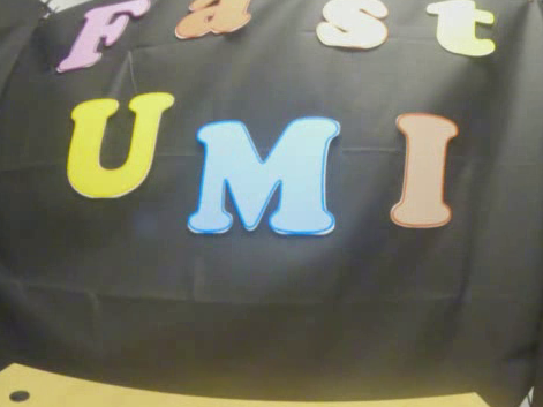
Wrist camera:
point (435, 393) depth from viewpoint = 64.4 centimetres.
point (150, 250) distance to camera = 77.5 centimetres.
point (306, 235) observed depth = 73.3 centimetres.
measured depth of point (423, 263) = 69.3 centimetres.
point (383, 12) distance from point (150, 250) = 84.4 centimetres.
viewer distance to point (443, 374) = 64.9 centimetres.
